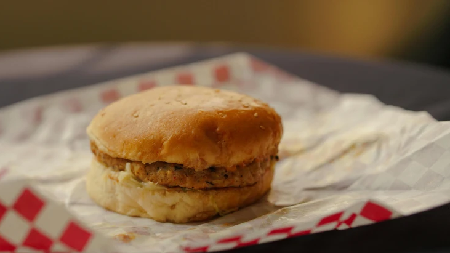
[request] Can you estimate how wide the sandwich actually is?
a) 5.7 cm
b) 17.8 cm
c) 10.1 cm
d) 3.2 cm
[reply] c) 10.1 cm
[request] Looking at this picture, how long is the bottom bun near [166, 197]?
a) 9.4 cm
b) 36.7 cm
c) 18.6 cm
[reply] a) 9.4 cm
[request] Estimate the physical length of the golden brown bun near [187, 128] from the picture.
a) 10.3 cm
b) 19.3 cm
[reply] a) 10.3 cm
